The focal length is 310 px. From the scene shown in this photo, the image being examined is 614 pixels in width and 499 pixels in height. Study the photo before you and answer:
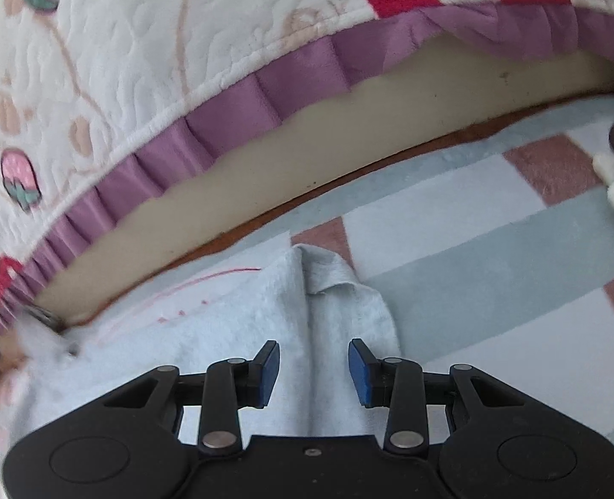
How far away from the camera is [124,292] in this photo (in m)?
0.337

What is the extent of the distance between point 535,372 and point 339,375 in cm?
9.6

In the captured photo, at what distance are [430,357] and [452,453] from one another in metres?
0.094

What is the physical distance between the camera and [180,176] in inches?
9.20

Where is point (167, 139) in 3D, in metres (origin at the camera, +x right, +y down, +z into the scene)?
(-0.103, -0.083, 0.211)

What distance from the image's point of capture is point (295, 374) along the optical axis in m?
0.153

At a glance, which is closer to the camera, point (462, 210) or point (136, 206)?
point (462, 210)

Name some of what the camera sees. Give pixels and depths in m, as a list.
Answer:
- checked rug (509, 254): 0.145 m

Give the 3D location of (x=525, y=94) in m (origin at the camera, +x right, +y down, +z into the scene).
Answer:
(0.181, -0.134, 0.197)

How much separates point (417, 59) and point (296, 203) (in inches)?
5.93

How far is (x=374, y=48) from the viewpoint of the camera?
17.2cm

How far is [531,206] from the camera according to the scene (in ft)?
0.507

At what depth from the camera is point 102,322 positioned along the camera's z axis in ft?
1.075

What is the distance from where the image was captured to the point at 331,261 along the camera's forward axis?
0.655ft

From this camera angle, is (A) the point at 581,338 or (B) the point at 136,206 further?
(B) the point at 136,206

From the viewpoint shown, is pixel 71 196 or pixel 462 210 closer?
pixel 462 210

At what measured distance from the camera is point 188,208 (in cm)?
26.8

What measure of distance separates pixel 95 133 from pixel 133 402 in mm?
224
